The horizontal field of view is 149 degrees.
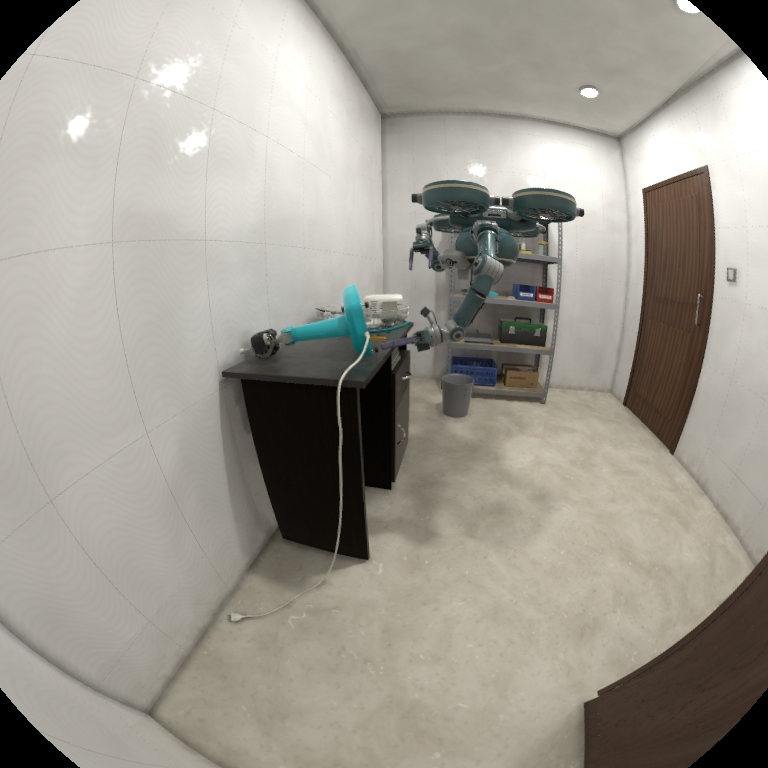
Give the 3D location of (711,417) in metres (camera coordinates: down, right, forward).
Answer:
(0.207, 2.026, 0.998)

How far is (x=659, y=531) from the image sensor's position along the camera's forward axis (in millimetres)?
854

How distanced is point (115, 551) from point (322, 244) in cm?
151.0

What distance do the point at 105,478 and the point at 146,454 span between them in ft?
0.435

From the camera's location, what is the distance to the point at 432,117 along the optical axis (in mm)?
1948

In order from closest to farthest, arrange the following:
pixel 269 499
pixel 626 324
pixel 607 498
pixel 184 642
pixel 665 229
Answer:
pixel 184 642
pixel 269 499
pixel 607 498
pixel 665 229
pixel 626 324

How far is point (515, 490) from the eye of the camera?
52.56 inches

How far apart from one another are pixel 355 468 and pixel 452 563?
57.5 cm

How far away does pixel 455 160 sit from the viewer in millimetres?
2084

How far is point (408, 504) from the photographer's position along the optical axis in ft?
4.264

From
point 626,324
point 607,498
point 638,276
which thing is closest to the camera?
point 607,498

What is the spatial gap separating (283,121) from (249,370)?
1.048 meters

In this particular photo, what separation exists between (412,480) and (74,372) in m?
1.446

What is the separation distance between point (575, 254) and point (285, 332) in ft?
8.573

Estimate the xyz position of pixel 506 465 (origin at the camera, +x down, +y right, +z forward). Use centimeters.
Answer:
(46.4, 69.7, 153.9)

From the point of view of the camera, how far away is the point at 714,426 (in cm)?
96.1

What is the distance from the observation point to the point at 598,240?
2004 millimetres

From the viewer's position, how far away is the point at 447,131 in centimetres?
198.0

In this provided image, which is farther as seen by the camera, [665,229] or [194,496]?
[665,229]

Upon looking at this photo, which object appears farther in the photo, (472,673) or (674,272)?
(674,272)

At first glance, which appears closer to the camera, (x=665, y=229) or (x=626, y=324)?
(x=665, y=229)

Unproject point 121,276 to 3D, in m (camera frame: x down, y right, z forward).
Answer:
(-0.233, -0.569, 0.430)

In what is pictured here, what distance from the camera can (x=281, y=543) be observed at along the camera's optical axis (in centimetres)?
105.5
